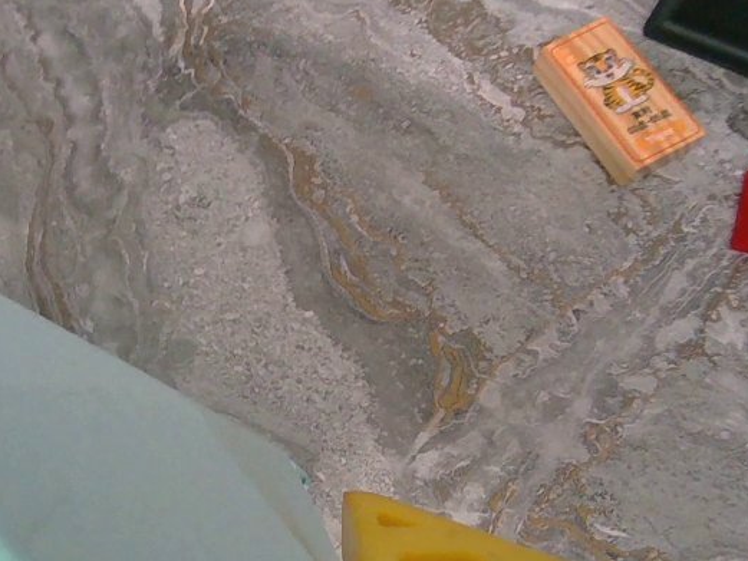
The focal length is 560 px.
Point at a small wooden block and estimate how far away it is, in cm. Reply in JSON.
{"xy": [606, 88], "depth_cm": 20.3}
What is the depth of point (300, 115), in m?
0.23
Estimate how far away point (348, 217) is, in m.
0.22
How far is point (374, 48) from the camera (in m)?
0.24
